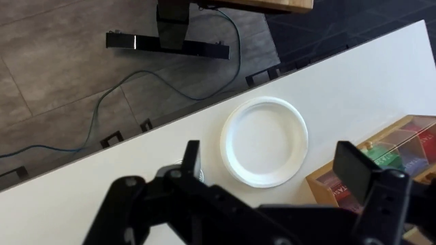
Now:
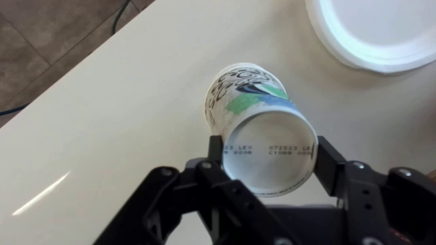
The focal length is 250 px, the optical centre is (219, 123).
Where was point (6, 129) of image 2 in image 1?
[41, 178]
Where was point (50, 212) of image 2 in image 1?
[42, 237]
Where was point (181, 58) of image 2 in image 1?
[156, 159]
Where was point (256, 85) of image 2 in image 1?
hidden
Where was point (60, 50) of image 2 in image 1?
[47, 106]
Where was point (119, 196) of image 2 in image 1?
hidden
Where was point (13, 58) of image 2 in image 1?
[0, 103]
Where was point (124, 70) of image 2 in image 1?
[124, 159]
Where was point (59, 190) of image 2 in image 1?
[56, 222]
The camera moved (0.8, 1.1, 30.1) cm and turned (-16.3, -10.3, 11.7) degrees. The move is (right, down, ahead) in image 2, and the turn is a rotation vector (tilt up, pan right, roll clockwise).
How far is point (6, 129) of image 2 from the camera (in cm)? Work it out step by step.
Match in image 1: (41, 178)
Lens distortion: small
With the camera's turn undone = (41, 178) rotated by (16.3, 10.3, -11.7) degrees = (112, 131)
Parallax in x = 112 - 6 = 106 px
Pixels from centre = 112 - 219 = -107 px
Depth = (focal length * move right - pixels from centre * move ahead) / parallax = (250 * 0.8 - (-107) * 30.1) / 106 = (200 - (-3220.7)) / 106 = 3420.7 / 106 = 32.3 cm
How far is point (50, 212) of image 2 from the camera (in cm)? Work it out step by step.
Match in image 1: (42, 237)
Lens distortion: small
With the camera's turn undone = (42, 237) rotated by (16.3, 10.3, -11.7) degrees = (129, 176)
Parallax in x = 129 - 50 = 79 px
Pixels from centre = 129 - 219 = -90 px
Depth = (focal length * move right - pixels from centre * move ahead) / parallax = (250 * 0.8 - (-90) * 30.1) / 79 = (200 - (-2709)) / 79 = 2909 / 79 = 36.8 cm
